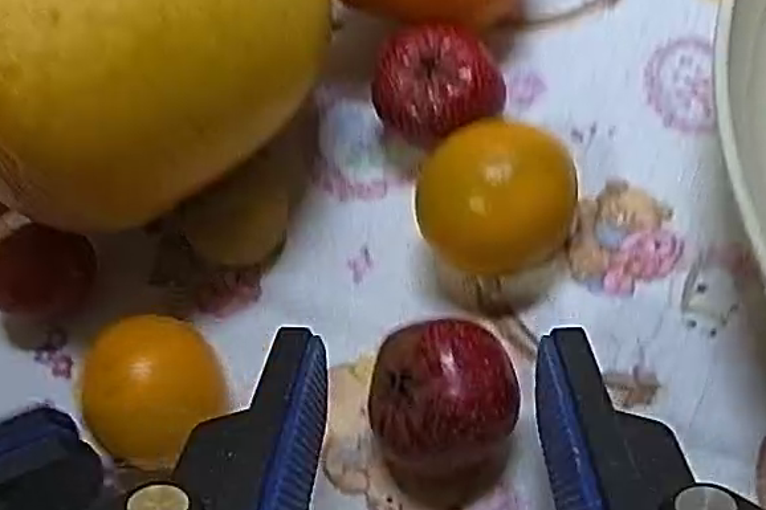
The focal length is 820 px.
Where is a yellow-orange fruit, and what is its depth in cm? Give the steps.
Location: (496, 196)
Endpoints: (424, 242), (571, 158)
Apparent size = √((571 − 424)² + (242 − 158)²) = 169 px
True size ≈ 3.0 cm
Depth = focal length × true size / apparent size = 820 × 3.0 / 169 = 14.6 cm
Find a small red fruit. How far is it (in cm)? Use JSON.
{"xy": [443, 394], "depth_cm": 11.7}
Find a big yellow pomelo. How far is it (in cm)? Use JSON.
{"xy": [126, 16], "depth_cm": 12.1}
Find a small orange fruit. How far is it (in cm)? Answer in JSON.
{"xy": [151, 386], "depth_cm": 13.1}
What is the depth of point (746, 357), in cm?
13.0
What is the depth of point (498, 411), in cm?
11.9
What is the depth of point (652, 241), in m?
0.150
